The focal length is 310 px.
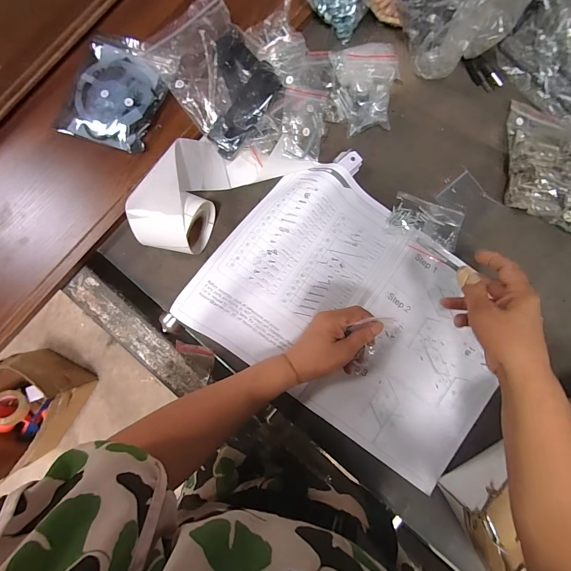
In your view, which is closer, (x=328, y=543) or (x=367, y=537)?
(x=328, y=543)

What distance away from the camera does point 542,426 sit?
26.1 cm

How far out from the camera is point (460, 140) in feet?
1.45

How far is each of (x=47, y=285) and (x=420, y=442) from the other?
535mm

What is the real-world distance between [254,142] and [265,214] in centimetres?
10.2

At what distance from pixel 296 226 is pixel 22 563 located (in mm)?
358

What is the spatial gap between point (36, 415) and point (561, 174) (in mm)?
1718

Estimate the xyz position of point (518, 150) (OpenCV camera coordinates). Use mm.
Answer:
(317, -183, 418)

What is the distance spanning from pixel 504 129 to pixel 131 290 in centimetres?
57.2

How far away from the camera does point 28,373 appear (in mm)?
1058

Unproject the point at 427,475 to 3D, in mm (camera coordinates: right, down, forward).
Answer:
(187, 249, 405)

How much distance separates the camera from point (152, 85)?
0.42m

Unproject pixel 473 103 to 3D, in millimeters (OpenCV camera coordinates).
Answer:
(272, -264, 447)

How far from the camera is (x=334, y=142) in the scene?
0.43 m

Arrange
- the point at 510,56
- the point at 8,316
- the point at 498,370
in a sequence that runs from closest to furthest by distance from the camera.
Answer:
the point at 498,370, the point at 8,316, the point at 510,56

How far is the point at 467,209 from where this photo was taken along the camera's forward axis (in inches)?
17.01

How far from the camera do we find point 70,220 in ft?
1.35

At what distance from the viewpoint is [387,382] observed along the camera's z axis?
41.2 cm

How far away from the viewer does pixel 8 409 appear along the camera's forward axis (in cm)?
120.0

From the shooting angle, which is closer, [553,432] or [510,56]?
[553,432]

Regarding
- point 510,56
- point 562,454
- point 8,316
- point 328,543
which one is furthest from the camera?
point 510,56

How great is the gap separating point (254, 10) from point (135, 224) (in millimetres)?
342

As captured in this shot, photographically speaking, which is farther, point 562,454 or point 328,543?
point 562,454
